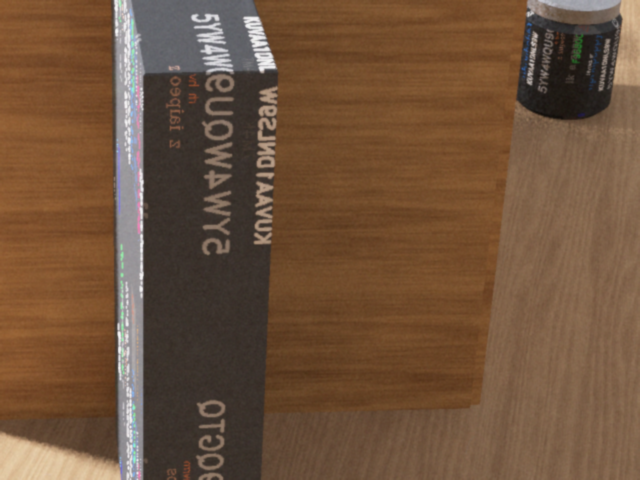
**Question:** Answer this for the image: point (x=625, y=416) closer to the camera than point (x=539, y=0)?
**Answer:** yes

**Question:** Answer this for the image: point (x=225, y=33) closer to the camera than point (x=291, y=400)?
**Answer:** yes

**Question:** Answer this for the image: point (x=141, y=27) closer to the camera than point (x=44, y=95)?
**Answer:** yes

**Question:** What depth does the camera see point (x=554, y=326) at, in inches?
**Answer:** 43.7 inches

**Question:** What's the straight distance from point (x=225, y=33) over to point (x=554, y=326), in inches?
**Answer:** 18.5 inches

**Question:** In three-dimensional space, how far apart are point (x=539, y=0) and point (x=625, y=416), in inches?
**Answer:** 16.3 inches

